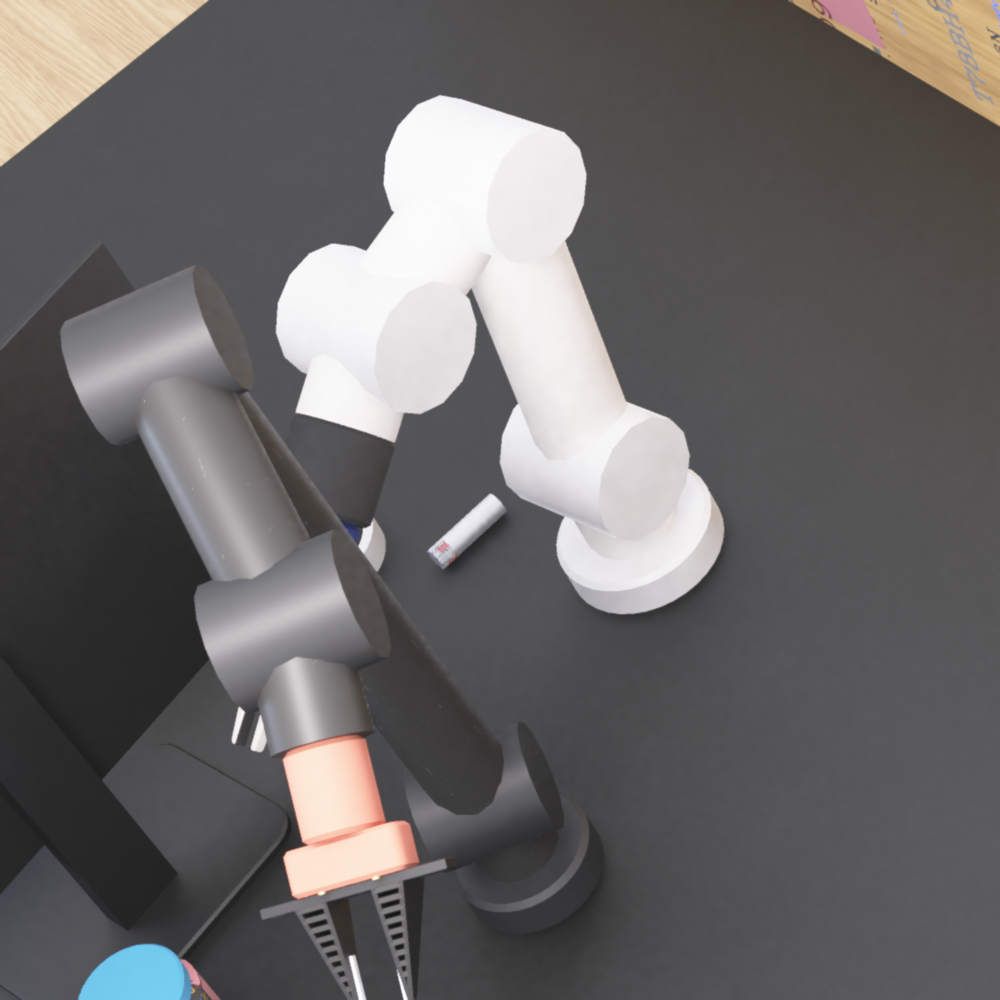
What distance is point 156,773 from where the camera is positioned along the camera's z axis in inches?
101.44

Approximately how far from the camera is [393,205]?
7.596 ft

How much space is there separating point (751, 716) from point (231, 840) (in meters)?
0.39

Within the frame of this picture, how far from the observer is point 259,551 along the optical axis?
1.90 metres

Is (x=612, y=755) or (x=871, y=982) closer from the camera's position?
(x=871, y=982)

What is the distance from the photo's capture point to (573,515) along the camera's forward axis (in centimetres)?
244.3

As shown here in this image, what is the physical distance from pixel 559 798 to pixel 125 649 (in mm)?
332

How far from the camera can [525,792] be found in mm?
2275

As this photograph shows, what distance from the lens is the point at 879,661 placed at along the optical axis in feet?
7.81

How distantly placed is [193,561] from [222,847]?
0.699 feet

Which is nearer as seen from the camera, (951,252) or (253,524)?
(253,524)

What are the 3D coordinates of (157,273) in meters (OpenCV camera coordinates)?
(-0.294, -0.194, 2.979)

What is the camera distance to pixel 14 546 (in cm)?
233.7

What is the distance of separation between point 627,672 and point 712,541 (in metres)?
0.11

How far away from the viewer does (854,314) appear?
2.61 metres

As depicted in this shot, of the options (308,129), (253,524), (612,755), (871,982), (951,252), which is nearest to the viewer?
(253,524)

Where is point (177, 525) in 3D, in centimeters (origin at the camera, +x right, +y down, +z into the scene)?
(-22.6, 1.8, 243.3)

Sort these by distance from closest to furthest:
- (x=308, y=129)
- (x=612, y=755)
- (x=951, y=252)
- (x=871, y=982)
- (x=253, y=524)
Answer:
(x=253, y=524)
(x=871, y=982)
(x=612, y=755)
(x=951, y=252)
(x=308, y=129)

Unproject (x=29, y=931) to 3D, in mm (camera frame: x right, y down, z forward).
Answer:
(-342, 314, 2525)

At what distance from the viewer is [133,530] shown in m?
2.41

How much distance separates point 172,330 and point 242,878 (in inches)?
25.97

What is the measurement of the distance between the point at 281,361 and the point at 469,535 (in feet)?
1.03
